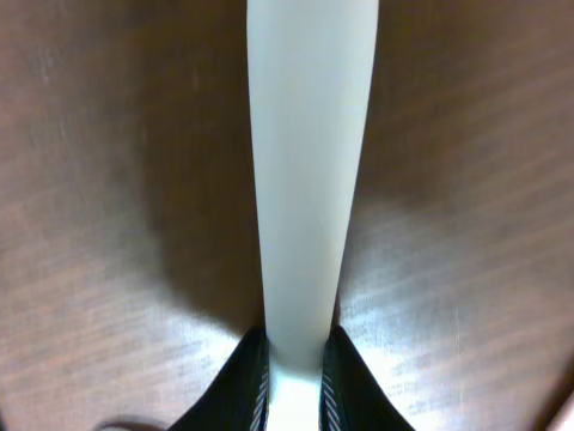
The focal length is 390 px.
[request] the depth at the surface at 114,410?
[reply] Approximately 4.2 inches
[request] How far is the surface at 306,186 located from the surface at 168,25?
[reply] Approximately 1.6 inches
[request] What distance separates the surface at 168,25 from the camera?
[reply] Approximately 2.8 inches
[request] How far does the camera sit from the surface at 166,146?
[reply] Approximately 3.1 inches
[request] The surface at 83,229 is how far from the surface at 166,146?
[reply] Approximately 1.1 inches
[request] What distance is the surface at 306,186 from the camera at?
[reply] Approximately 3.1 inches
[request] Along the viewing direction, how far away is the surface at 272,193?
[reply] Approximately 3.2 inches
